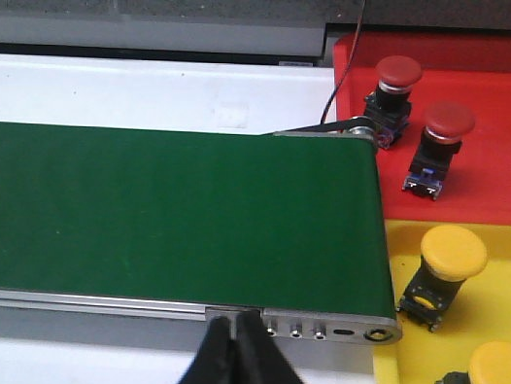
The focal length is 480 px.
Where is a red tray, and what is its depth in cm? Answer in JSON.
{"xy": [490, 73], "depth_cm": 51.6}
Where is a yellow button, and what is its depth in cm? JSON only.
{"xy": [507, 376], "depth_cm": 24.2}
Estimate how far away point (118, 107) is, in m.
0.507
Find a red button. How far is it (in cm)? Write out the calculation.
Location: (399, 70)
Opposite edges: (377, 71), (422, 71)
Size in the image = 422 - 377 = 45 px
Physical size ≈ 3.6 cm
Distance from the camera = focal length · physical size / size in the image = 480 · 3.6 / 45 = 38.4 cm
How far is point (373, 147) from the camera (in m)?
0.361
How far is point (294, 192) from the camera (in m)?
0.333
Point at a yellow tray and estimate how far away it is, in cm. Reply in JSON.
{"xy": [498, 305], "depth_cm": 34.9}
